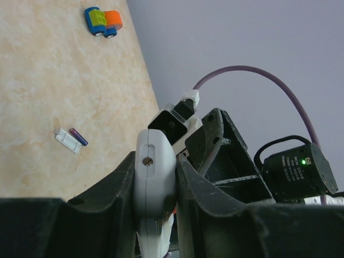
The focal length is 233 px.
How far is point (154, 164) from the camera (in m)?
0.110
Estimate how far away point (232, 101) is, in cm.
75.5
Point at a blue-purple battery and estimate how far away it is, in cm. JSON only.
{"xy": [79, 136], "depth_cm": 44.3}
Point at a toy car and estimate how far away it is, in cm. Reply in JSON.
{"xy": [103, 20], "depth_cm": 53.7}
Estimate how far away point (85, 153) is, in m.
0.456
